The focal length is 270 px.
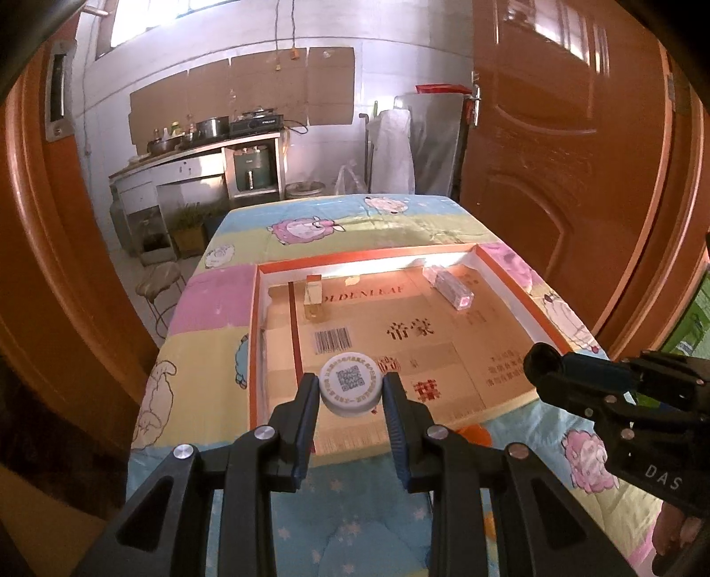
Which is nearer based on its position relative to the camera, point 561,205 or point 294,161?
point 561,205

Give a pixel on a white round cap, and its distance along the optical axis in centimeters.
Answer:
(351,384), 11.8 centimeters

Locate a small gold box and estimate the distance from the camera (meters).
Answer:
(314, 298), 0.275 meters

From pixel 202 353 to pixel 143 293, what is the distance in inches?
41.63

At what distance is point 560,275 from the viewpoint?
563mm

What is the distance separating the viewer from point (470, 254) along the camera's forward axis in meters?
0.359

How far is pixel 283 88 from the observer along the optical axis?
4.640 ft

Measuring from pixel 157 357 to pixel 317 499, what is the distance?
220mm

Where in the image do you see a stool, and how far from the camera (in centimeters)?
(158, 280), 101.2 centimeters

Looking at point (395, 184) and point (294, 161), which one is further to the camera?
point (294, 161)

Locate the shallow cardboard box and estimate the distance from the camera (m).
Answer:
(510, 284), 0.296 m

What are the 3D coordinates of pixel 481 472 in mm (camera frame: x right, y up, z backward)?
(38, -47, -63)

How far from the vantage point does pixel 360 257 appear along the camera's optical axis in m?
0.331

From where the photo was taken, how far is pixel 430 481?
66 millimetres

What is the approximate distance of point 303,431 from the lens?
83mm

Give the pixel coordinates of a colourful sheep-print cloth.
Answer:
[311, 231]

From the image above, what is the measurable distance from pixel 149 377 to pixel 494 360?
0.349 m

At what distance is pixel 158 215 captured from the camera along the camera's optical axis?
1.425m

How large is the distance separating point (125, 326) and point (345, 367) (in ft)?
0.756

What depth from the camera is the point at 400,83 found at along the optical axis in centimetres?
151.6

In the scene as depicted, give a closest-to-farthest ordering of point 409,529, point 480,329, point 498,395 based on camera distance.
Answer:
point 409,529, point 498,395, point 480,329

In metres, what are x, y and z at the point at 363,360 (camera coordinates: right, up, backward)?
(0.005, -0.023, -0.125)
